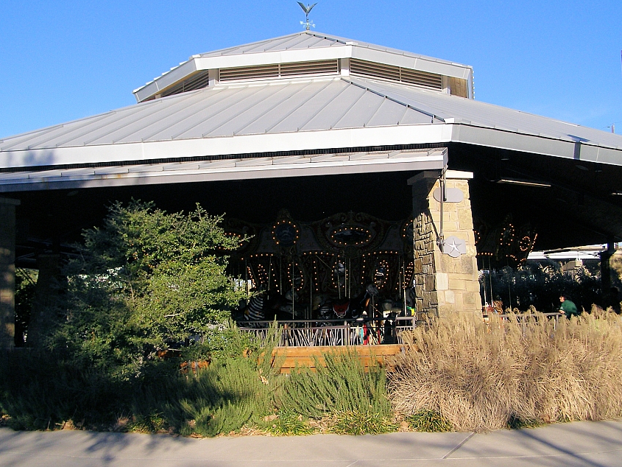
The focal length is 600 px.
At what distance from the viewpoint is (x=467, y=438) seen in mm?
7652

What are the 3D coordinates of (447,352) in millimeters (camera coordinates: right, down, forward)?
(1896, 1645, 8350)

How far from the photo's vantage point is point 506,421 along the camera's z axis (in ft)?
26.6

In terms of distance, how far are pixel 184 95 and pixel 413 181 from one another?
9006 millimetres

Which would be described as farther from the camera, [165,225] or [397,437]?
[165,225]

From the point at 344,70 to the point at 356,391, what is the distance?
37.9 feet

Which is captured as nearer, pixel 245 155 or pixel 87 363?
pixel 87 363

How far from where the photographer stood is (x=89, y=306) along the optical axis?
32.2ft

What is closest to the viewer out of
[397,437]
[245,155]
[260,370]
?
[397,437]

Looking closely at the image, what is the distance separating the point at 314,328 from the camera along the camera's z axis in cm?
1270

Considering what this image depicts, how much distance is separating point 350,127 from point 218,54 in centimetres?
935

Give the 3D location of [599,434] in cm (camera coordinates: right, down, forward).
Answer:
(368, 257, 770)

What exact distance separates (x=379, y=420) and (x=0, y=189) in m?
8.52

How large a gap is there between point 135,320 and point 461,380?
199 inches

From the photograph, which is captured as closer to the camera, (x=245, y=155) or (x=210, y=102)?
(x=245, y=155)

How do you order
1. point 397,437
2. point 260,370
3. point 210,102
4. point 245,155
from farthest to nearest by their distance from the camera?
1. point 210,102
2. point 245,155
3. point 260,370
4. point 397,437

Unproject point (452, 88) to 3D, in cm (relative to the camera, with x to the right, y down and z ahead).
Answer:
(469, -480, 1993)

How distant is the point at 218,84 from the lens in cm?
1822

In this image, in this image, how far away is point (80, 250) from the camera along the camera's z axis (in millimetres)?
10573

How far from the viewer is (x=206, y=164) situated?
11717mm

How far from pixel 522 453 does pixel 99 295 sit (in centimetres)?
675

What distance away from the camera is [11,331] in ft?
42.7

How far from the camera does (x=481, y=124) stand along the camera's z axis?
38.7 feet
